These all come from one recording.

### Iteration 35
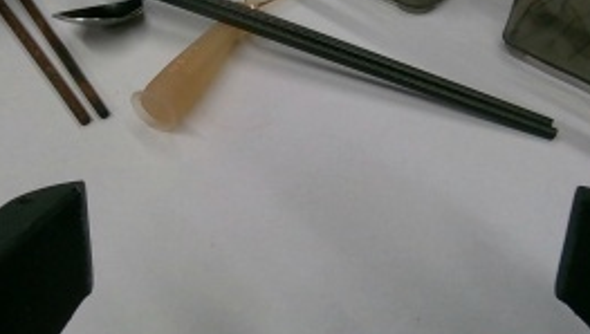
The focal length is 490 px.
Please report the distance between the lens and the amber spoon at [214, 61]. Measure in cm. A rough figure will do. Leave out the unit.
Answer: 21
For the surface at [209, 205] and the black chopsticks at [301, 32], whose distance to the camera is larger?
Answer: black chopsticks at [301, 32]
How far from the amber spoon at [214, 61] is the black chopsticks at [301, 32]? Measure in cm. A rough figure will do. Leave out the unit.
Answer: 4

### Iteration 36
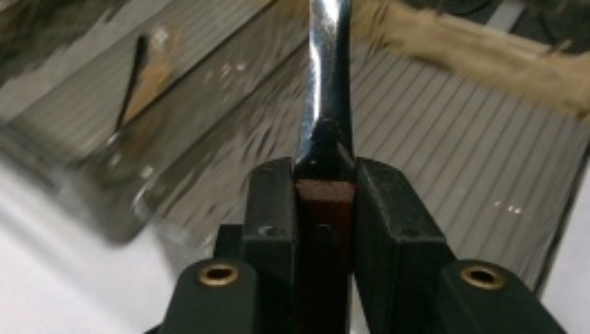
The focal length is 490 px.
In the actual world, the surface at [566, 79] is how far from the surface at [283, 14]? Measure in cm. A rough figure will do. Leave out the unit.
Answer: 19

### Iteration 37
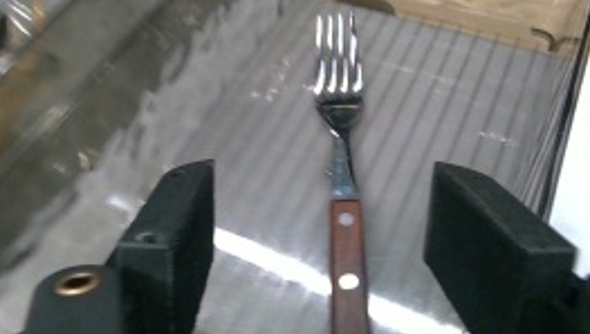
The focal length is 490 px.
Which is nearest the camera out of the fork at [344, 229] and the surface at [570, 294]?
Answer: surface at [570, 294]
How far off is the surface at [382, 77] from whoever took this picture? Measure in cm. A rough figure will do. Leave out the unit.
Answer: 26
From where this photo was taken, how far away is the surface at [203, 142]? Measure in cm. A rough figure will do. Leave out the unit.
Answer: 24
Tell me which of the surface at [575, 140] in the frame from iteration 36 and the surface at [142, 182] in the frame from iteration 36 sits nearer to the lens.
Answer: surface at [142, 182] in the frame from iteration 36
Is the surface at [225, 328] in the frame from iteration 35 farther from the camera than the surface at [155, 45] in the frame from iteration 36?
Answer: no
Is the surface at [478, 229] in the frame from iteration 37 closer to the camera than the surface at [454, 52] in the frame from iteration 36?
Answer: yes
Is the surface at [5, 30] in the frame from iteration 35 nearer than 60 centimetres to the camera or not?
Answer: yes
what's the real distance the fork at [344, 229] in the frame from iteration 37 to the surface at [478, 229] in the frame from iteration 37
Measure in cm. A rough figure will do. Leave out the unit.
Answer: 12
